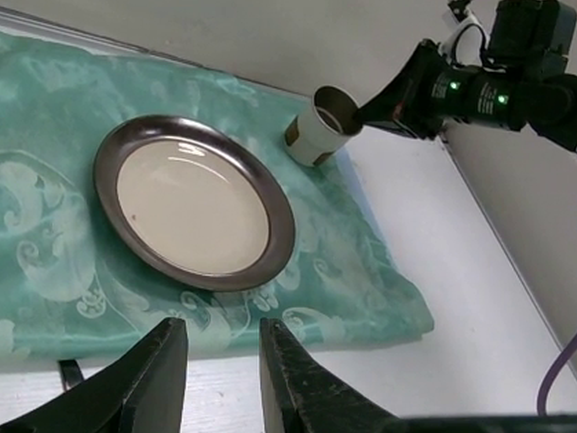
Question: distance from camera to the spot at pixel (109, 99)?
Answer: That's 0.586 m.

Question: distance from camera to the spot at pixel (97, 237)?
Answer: That's 0.480 m.

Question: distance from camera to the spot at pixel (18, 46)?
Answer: That's 0.564 m.

